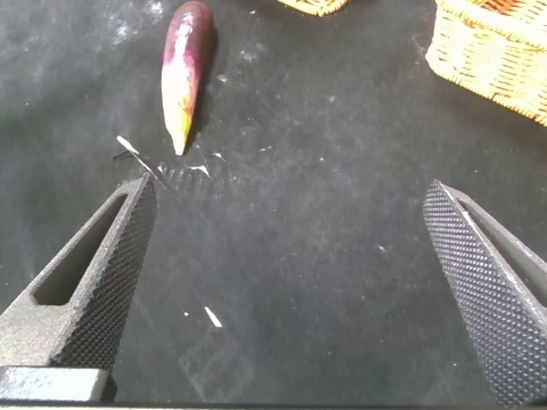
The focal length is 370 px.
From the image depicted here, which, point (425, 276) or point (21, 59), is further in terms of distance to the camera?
point (21, 59)

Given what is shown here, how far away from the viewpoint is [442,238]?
12.3 cm

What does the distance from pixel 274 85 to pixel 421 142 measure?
0.481 ft

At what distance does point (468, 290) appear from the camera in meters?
0.11

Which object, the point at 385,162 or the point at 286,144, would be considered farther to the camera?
the point at 286,144

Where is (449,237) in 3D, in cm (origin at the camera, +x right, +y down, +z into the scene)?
(5.5, 1.0, 11.8)

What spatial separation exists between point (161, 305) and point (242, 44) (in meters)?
0.27

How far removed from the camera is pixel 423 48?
32.5 centimetres

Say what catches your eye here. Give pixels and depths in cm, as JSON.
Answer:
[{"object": "eggplant", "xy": [182, 70], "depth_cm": 35.5}]

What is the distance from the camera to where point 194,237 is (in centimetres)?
31.5

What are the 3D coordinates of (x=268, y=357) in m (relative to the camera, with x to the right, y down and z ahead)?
(-0.004, 0.107, 0.260)

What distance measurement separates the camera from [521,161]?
0.865 feet

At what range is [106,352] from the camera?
97mm

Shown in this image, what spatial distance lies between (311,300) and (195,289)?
0.10 metres

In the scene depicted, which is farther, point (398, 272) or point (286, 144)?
point (286, 144)

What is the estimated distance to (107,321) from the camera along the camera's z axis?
0.323 ft

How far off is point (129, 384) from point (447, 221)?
26.7 centimetres

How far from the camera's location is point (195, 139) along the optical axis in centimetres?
35.8
